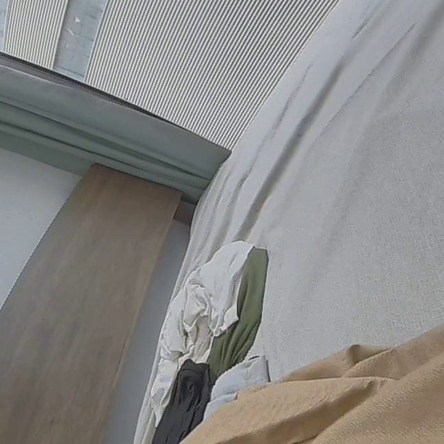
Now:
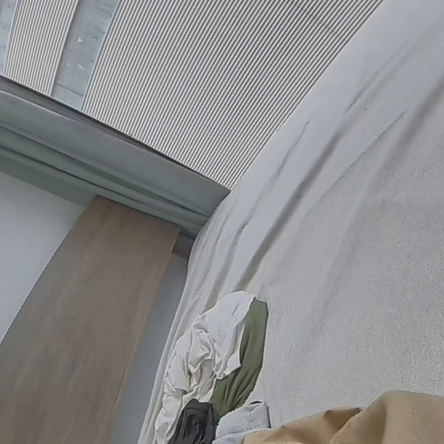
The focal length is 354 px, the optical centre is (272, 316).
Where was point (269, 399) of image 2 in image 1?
[269, 351]
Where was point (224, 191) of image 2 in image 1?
[226, 152]
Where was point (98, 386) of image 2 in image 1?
[98, 357]
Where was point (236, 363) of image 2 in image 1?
[233, 317]
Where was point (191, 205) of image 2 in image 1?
[192, 169]
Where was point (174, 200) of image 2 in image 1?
[175, 164]
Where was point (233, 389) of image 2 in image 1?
[231, 345]
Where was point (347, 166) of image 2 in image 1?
[352, 93]
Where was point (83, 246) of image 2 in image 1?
[80, 215]
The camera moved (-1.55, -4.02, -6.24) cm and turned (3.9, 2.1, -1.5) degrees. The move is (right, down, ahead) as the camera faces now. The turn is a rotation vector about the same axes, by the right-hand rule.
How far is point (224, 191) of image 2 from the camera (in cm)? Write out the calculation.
Match in image 1: (226, 152)
Lens distortion: too large to triangulate
Depth by eye: about 135.1 cm
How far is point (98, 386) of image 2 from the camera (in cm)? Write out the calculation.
Match in image 1: (98, 357)
Lens distortion: too large to triangulate
Depth by eye: about 96.6 cm
